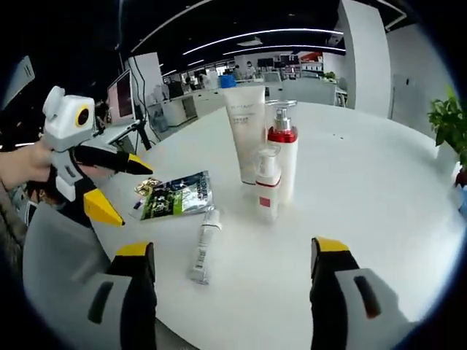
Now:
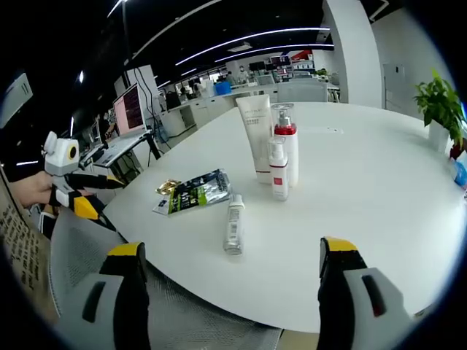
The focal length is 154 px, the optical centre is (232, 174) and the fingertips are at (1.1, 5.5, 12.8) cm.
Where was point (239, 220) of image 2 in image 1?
[210, 246]
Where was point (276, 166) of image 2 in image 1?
[265, 184]
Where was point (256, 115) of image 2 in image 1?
[245, 112]
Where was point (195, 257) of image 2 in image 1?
[160, 278]
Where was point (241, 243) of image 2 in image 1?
[208, 275]
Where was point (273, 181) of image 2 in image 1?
[259, 201]
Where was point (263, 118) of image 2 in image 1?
[253, 117]
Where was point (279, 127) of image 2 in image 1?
[275, 131]
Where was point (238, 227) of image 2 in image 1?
[207, 254]
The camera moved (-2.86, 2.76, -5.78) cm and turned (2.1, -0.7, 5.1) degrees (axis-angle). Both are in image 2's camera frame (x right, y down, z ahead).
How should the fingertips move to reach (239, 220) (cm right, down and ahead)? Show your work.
Same point in image 1: (210, 246)
Lens distortion: too large to triangulate
Depth by eye ≈ 23.5 cm
Right of the camera ≈ 1.1 cm
Down from the camera ≈ 7.4 cm
From the fingertips = (right, down, depth) - fingertips = (1.1, 7.4, 23.5) - (1.1, 5.5, 12.8) = (0.0, 1.9, 10.7) cm
Is that point where the fingertips would close? no
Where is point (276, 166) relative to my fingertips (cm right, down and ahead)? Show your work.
Same point in image 1: (265, 184)
Lens distortion: small
With the camera's turn undone = (265, 184) rotated by (-2.1, 0.7, -5.1) degrees = (268, 187)
Shift in y = 187 - 166 = 21 px
Pixels from centre = 187 - 174 = 13 px
Depth = (focal length × move down - pixels from centre × move ahead) / shift = (154 × 2.76 - 13 × (-5.78)) / 21 = (425.04 - (-75.14)) / 21 = 500.18 / 21 = 23.8 cm
Right of the camera ≈ 7.1 cm
Down from the camera ≈ -1.2 cm
From the fingertips = (right, down, depth) - fingertips = (7.1, -1.2, 23.8) - (1.1, 5.5, 12.8) = (6.0, -6.7, 11.0) cm
Is that point where the fingertips would close? no
